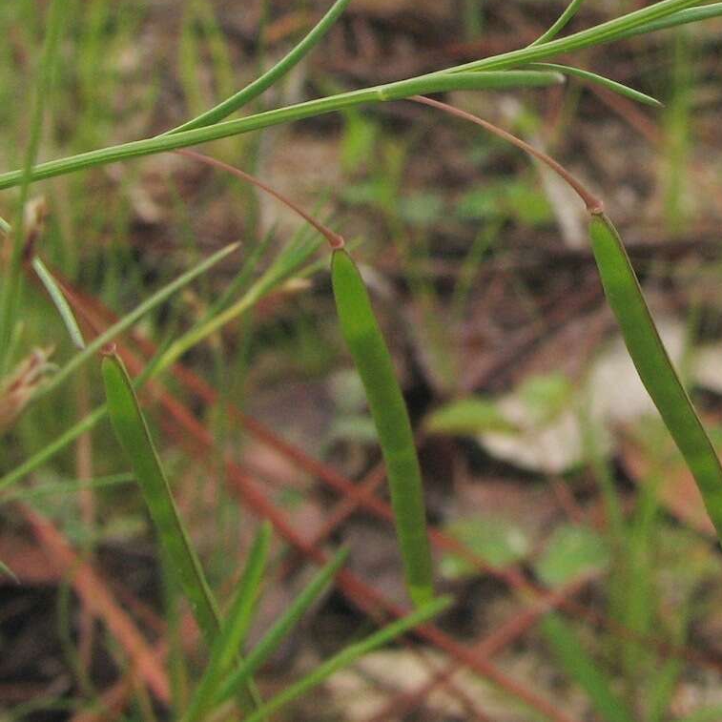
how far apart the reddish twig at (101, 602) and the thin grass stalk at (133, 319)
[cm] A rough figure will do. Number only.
12
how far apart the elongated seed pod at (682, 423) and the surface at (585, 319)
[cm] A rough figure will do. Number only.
23
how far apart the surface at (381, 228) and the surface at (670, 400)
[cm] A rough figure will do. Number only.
26
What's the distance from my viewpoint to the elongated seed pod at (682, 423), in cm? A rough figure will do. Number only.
15
